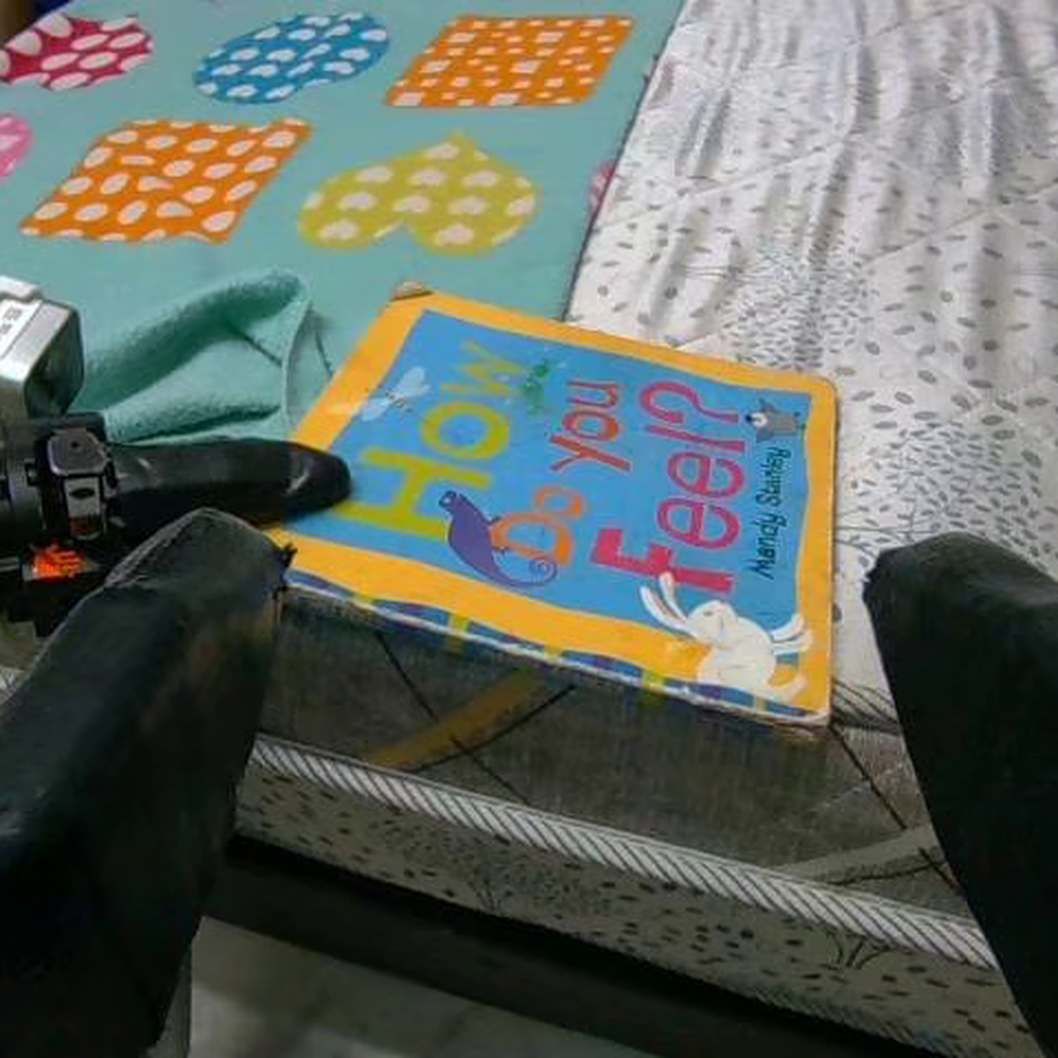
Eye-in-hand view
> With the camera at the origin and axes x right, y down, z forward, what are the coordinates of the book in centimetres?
2.4, -0.7, 29.8
